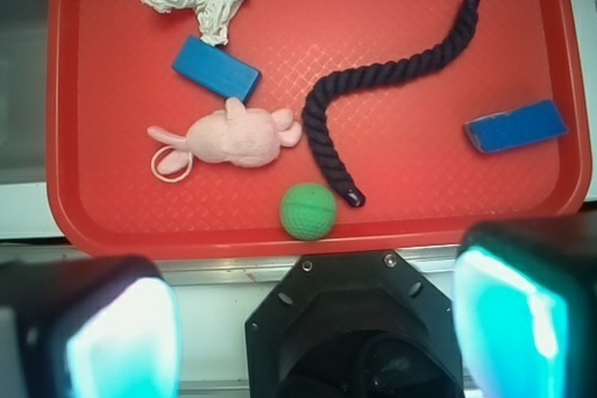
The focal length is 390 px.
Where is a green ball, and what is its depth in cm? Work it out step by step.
Position in the image: (308, 211)
Edge pixels: (279, 212), (336, 212)
Apparent size = 336 − 279 = 57 px
True size ≈ 3.7 cm
Depth = focal length × true size ÷ apparent size = 390 × 3.7 ÷ 57 = 25.3 cm
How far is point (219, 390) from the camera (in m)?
0.27
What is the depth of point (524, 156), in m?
0.28
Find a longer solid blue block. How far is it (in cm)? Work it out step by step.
Position in the image: (214, 68)
Edge pixels: (181, 51), (253, 91)
Apparent size = √((253 − 181)² + (91 − 51)²) = 82 px
True size ≈ 6.1 cm
Depth = focal length × true size ÷ apparent size = 390 × 6.1 ÷ 82 = 29.0 cm
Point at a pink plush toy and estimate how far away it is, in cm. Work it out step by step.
Position in the image: (234, 140)
Edge pixels: (154, 140), (302, 128)
Apparent size = √((302 − 154)² + (140 − 128)²) = 148 px
True size ≈ 10.2 cm
Depth = focal length × true size ÷ apparent size = 390 × 10.2 ÷ 148 = 26.9 cm
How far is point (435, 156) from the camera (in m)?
0.28
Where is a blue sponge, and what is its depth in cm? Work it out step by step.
Position in the image: (517, 127)
Edge pixels: (511, 111), (521, 147)
Apparent size = √((521 − 511)² + (147 − 111)²) = 37 px
True size ≈ 2.6 cm
Depth = focal length × true size ÷ apparent size = 390 × 2.6 ÷ 37 = 27.4 cm
